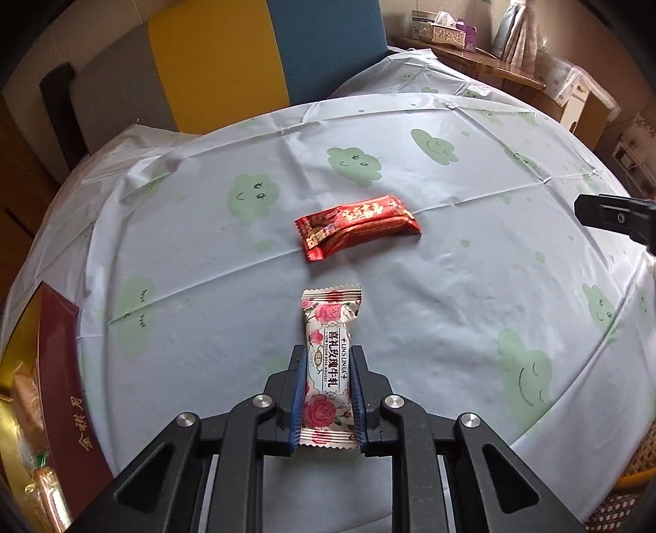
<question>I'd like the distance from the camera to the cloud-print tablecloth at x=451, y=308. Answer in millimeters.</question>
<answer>136 mm</answer>
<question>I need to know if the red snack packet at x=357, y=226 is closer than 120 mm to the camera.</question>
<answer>no</answer>
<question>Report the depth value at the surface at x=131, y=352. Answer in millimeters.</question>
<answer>132 mm</answer>
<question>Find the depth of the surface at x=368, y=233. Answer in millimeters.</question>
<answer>154 mm</answer>
